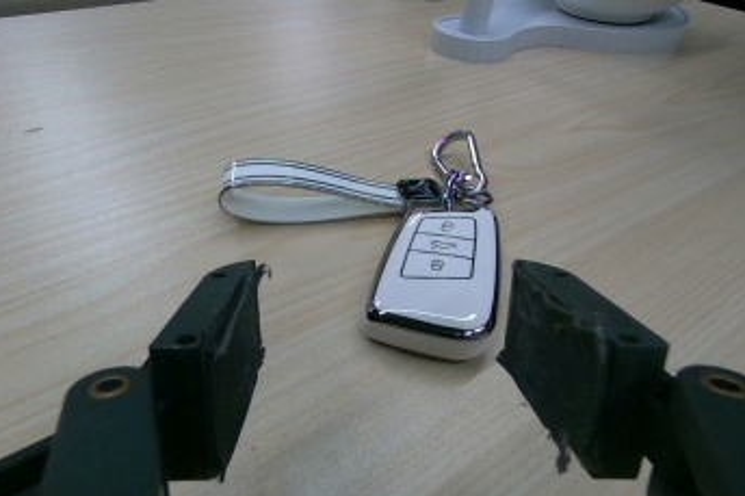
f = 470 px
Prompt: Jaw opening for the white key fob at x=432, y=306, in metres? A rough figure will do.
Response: 0.04 m

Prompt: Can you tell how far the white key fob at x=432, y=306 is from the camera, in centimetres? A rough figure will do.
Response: 14 cm

